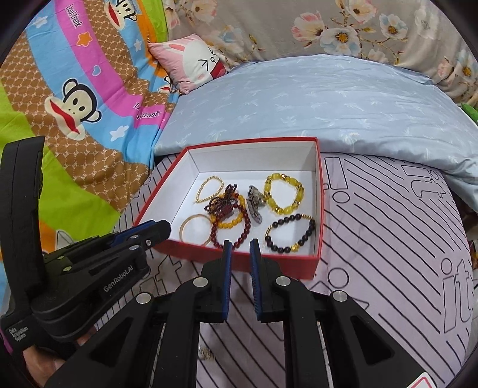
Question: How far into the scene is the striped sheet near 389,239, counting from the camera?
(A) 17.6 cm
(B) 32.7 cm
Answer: (A)

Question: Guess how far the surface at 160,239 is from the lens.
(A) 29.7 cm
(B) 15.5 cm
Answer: (B)

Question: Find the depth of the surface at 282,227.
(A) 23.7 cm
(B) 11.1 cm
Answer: (A)

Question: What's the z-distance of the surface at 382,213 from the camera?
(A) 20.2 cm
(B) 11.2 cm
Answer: (A)

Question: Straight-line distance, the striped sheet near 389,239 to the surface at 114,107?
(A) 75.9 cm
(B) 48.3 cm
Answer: (A)

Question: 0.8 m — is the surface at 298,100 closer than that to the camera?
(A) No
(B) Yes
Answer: (B)

